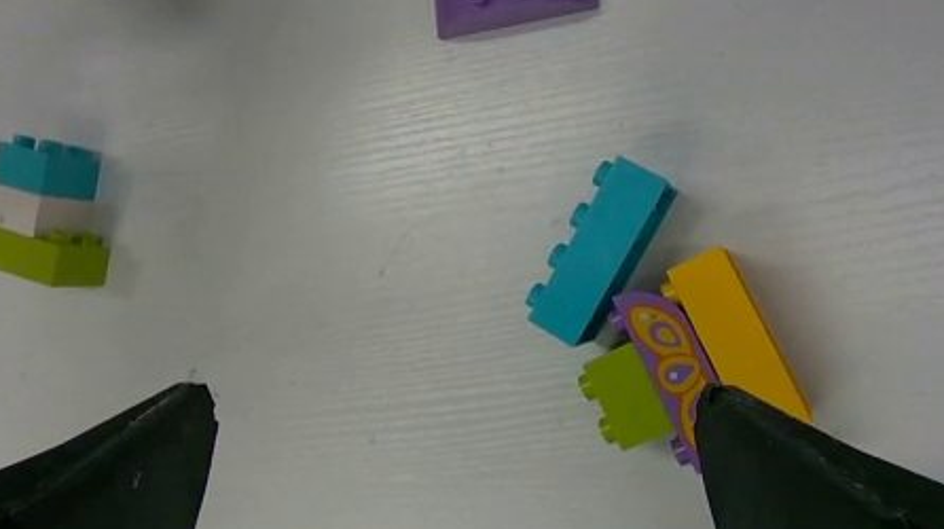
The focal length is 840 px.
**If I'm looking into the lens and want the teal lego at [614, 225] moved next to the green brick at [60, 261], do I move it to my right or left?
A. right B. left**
A

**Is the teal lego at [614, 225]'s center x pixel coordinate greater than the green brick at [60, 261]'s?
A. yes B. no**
A

